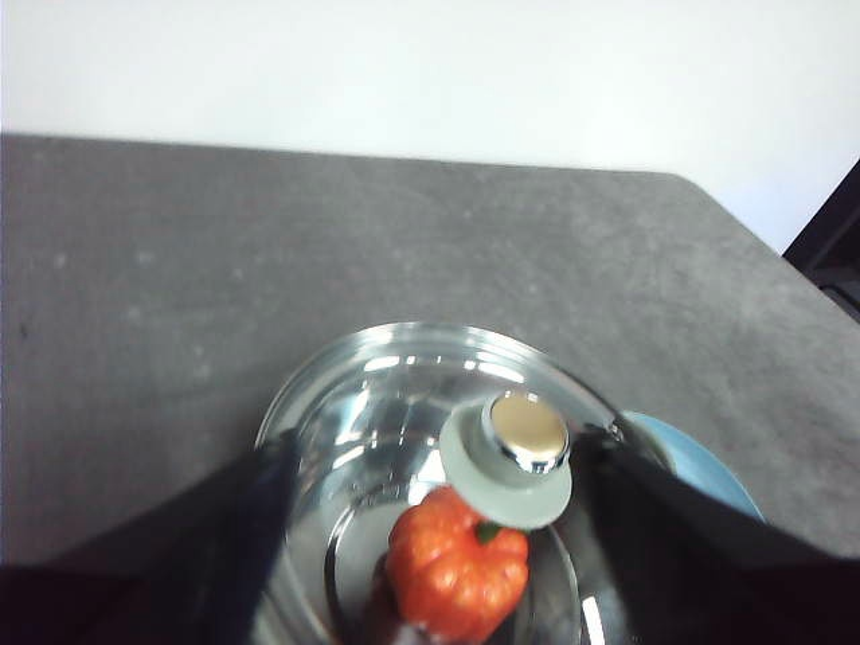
1. Looking through the camera, which side of the green knob does the lid not sit on, right or left?
right
2. Which way would a fan aimed from the lid at the green knob push the air, right or left as seen by the camera?
right
3. Which of the orange pumpkin or the lid leaves more empty space between itself and the top of the image?
the orange pumpkin
